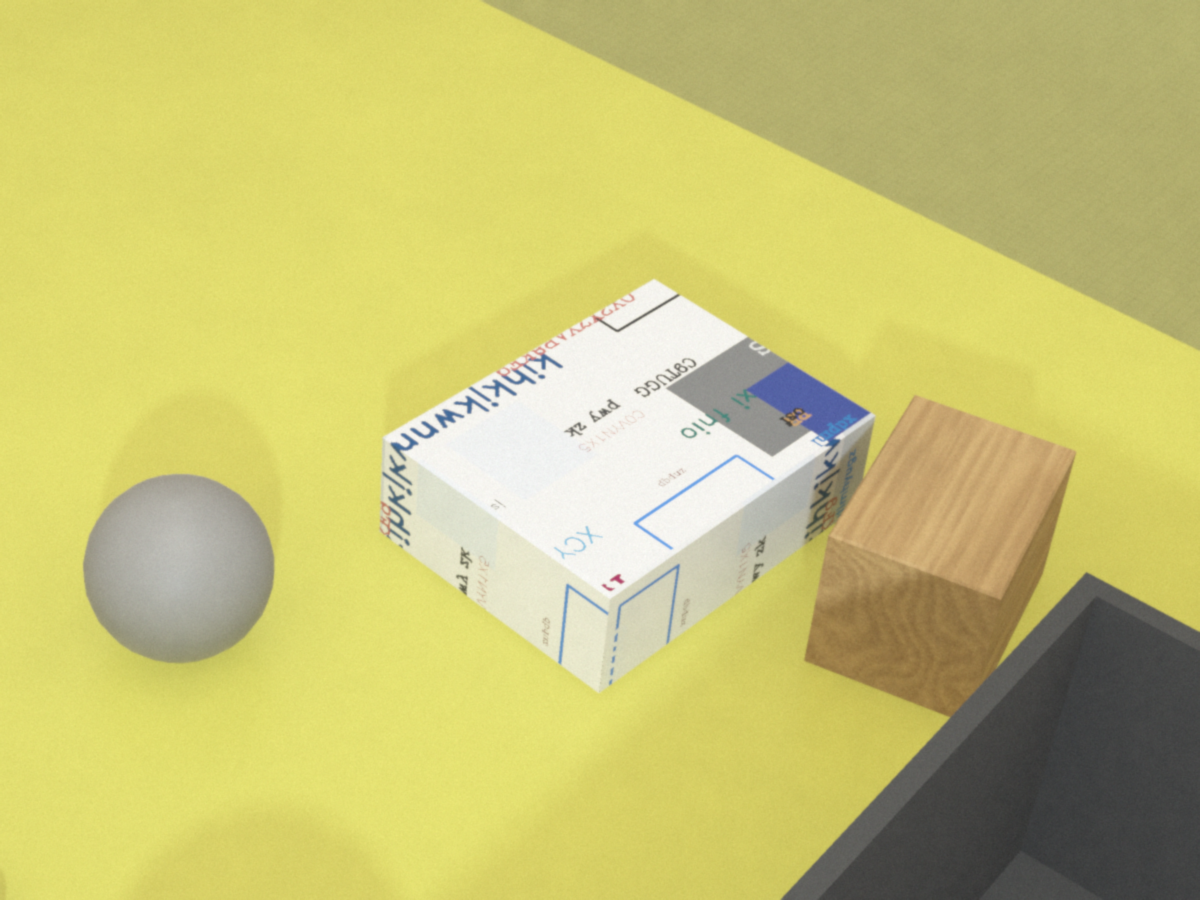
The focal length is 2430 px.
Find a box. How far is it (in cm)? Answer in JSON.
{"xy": [622, 479], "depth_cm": 53.0}
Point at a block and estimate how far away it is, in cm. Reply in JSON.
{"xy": [937, 555], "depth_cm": 50.7}
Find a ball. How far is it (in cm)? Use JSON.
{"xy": [178, 568], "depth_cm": 49.2}
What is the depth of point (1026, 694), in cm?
43.8
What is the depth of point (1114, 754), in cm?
46.4
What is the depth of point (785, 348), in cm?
62.0
